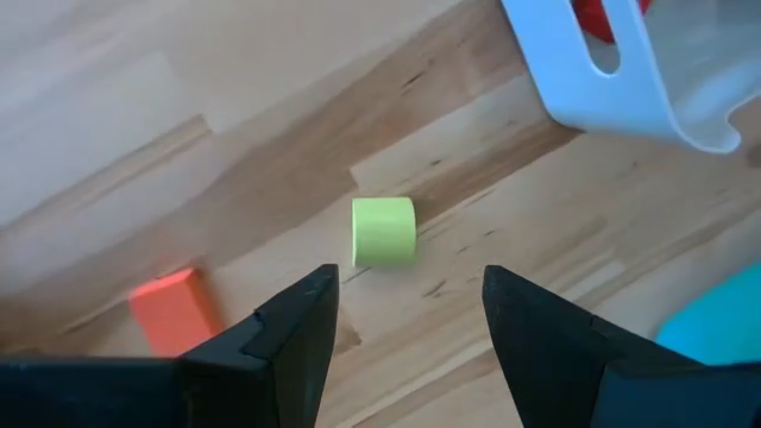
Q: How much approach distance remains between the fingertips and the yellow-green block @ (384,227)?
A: Approx. 7.2 cm.
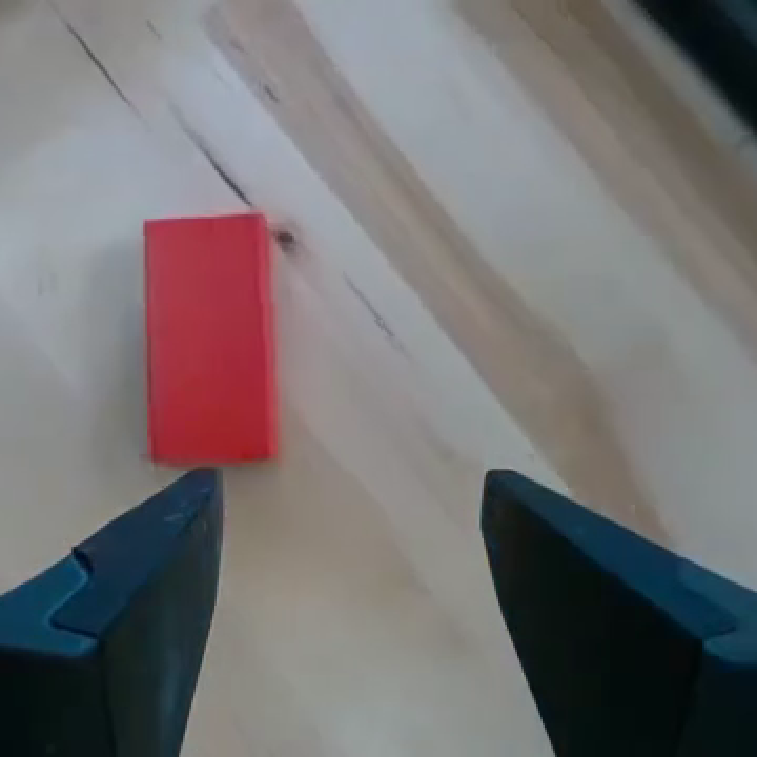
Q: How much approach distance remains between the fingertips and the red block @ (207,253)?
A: Approx. 7.1 cm.
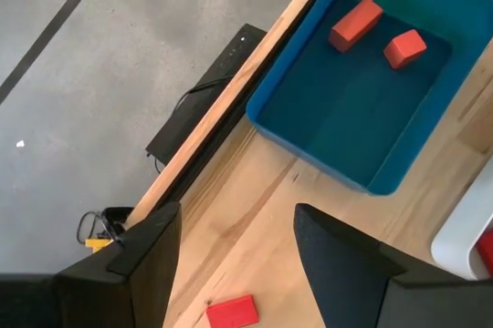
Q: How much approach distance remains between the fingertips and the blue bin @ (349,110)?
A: Approx. 29.5 cm.
